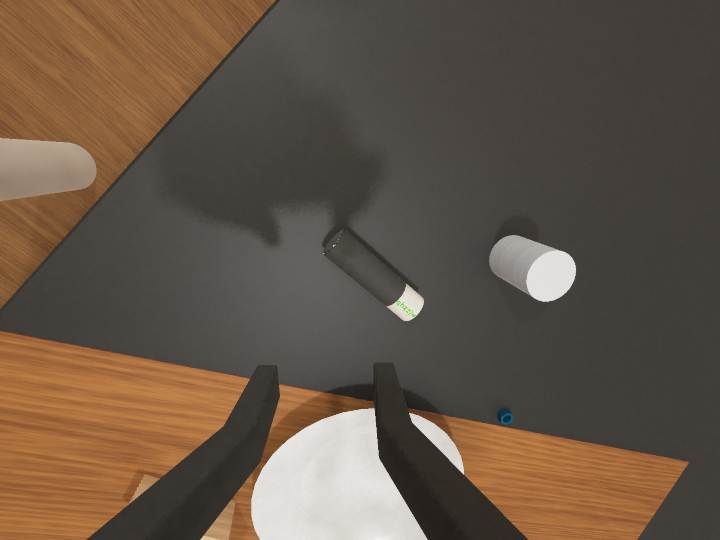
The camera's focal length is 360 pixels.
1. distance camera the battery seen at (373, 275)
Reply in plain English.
7.8 in or so.
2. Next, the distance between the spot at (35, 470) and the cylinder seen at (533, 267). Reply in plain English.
The distance is about 12.5 in.
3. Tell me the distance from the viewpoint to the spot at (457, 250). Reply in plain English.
About 8.8 in.
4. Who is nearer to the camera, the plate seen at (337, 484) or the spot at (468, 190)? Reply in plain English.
The spot at (468, 190), I think.
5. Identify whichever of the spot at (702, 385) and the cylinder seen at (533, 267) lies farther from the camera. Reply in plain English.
That would be the spot at (702, 385).
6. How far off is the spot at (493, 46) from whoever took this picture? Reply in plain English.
Roughly 7.5 in.
